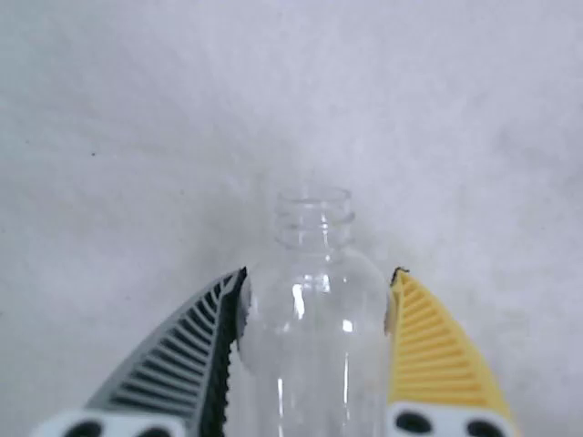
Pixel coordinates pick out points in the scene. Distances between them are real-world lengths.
Length of the straight line joining the point at (172, 234) and the point at (424, 197)? Reply in plain English.
Best guess: 8.3 cm.

What distance is the point at (424, 197) from the camera at? Reply in plain English.
Around 13.3 cm.

Q: distance between the point at (121, 342) and the point at (116, 115)? Reply in plain English.
Roughly 7.5 cm in a straight line.

